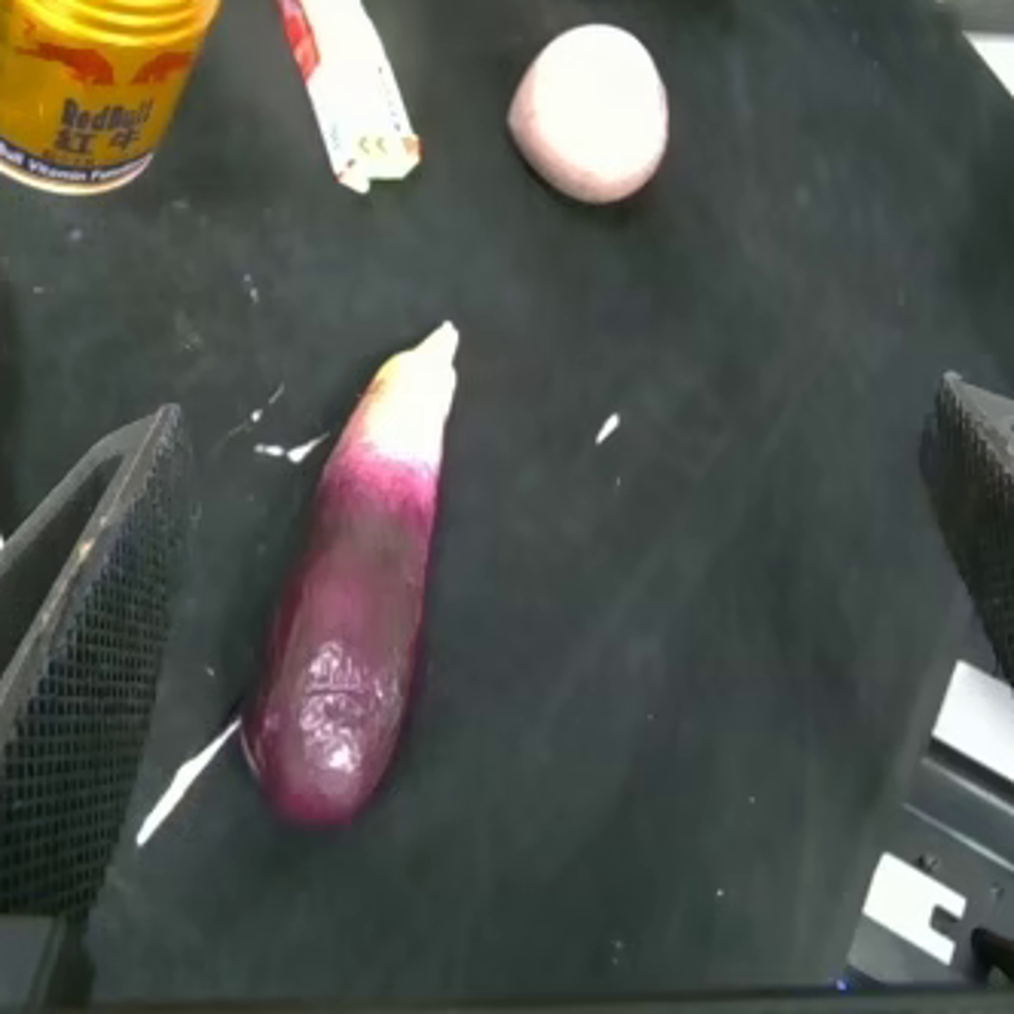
Input: Hey, how wide's the eggplant? (Unit: m) No need to be exact. Answer in JSON.
Output: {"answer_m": 0.03}
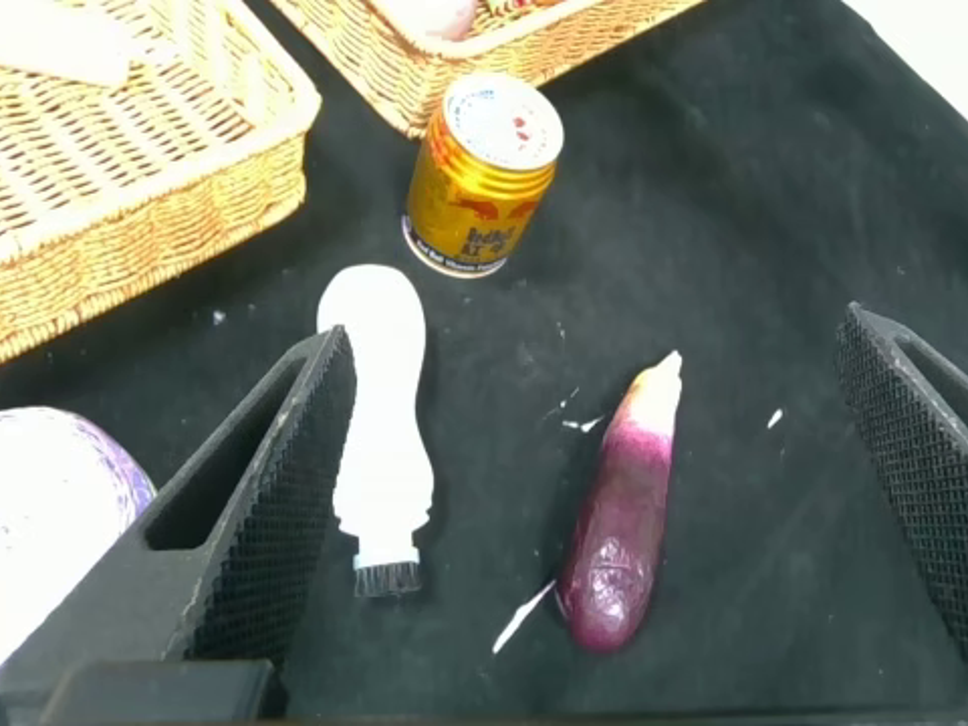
Input: Hey, how wide's the purple eggplant? (Unit: m) No need to be exact. Answer in JSON.
Output: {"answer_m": 0.04}
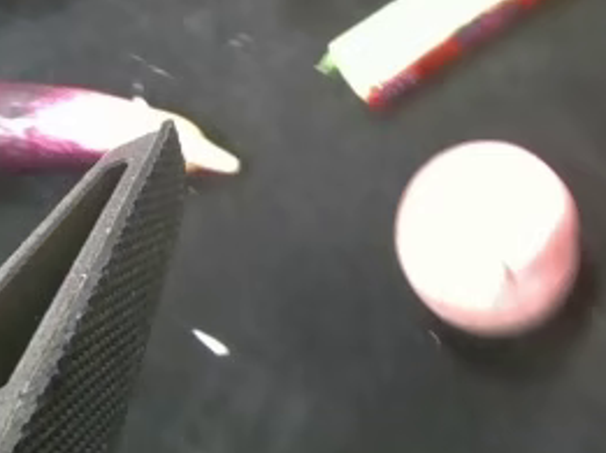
Input: Hey, how wide's the potato? (Unit: m) No need to be exact. Answer in JSON.
Output: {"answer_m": 0.07}
